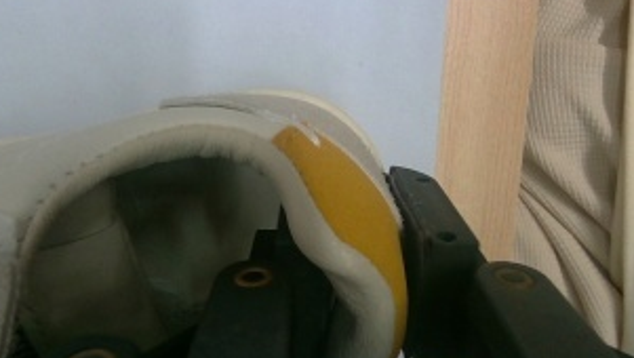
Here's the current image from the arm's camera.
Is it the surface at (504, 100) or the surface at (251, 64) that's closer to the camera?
surface at (251, 64)
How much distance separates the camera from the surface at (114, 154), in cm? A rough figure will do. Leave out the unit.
6
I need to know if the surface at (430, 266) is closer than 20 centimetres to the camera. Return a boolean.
True
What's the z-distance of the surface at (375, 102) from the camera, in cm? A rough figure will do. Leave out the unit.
13
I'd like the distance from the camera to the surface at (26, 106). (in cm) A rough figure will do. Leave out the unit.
11
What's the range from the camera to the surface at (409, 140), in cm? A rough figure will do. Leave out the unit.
13
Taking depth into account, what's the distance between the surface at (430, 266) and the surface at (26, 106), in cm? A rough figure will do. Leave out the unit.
11
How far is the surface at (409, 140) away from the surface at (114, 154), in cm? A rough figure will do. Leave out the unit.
9
